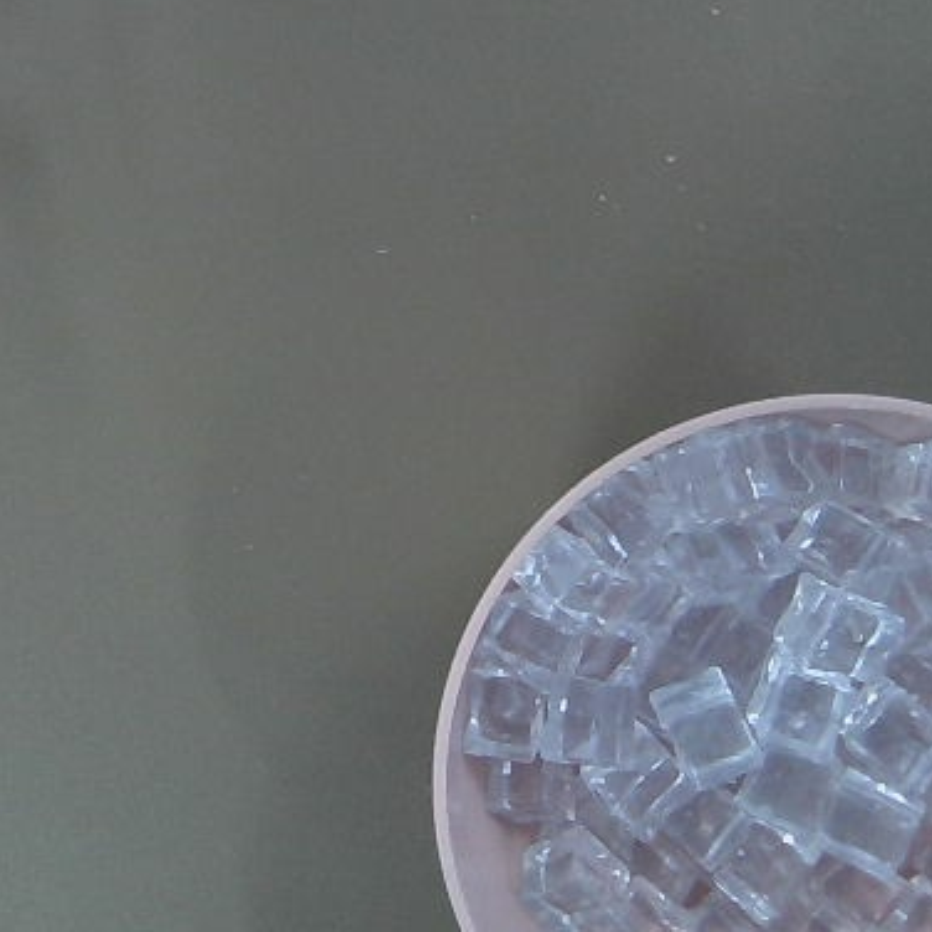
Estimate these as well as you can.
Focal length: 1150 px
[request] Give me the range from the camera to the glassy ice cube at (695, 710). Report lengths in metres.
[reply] 0.323 m
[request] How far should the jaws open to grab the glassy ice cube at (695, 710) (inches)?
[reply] 0.8 in
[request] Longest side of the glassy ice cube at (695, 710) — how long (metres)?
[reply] 0.030 m
